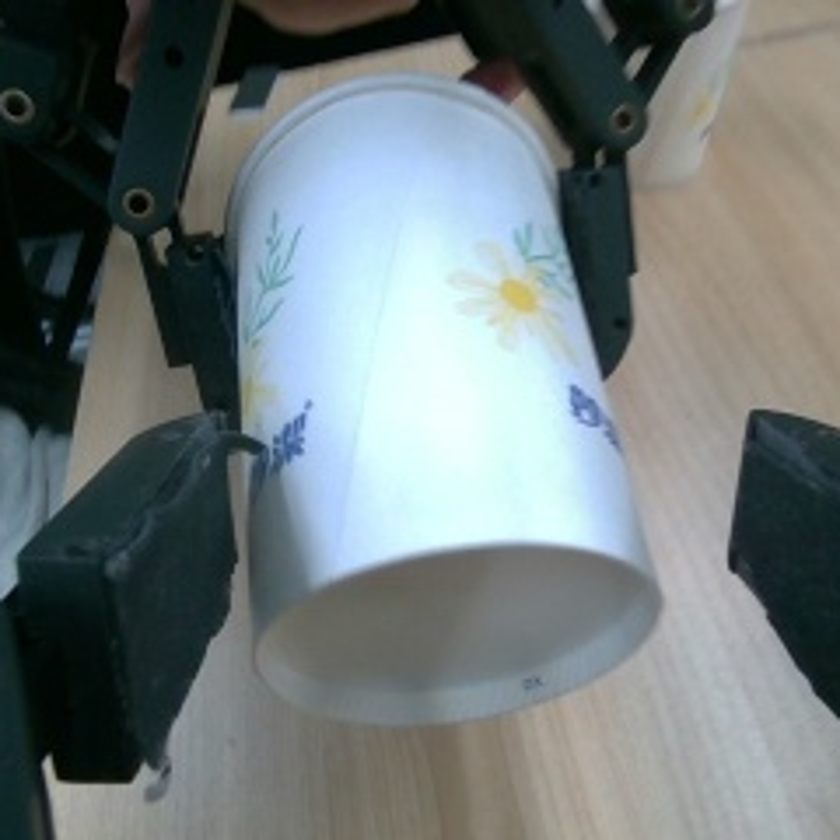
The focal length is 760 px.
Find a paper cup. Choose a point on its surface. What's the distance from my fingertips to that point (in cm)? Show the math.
Where the fingertips would meet: pixel (482, 463), depth ≈ 11.2 cm
Paper cup: pixel (435, 456), depth ≈ 9.1 cm
Ahead = object depth - fingertip depth = 9.1 - 11.2 = -2.1 cm
Right of the fingertips ≈ -0.7 cm
Down from the fingertips ≈ -0.2 cm
Distance = √(ahead² + right² + down²) = √((-2.1)² + (-0.7)² + (-0.2)²) = 2.2 cm
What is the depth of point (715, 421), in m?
0.253
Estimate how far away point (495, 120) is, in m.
0.130
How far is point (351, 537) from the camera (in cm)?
8.8
